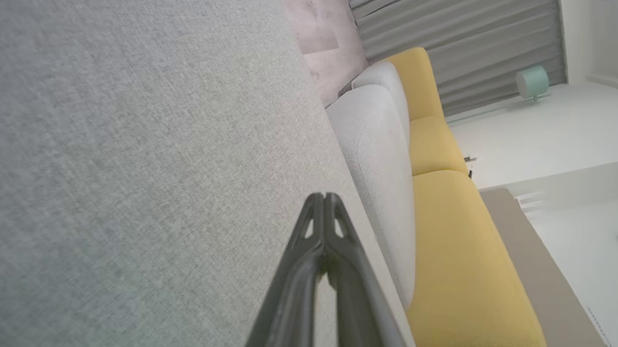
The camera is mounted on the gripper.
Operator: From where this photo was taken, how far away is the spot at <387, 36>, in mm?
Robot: around 3279 mm
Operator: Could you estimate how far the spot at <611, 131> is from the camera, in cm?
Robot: around 179.2 cm
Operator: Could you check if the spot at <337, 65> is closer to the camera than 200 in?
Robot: yes
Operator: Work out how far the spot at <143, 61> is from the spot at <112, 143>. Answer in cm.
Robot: around 4.7 cm
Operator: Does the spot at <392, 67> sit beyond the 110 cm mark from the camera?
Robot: yes
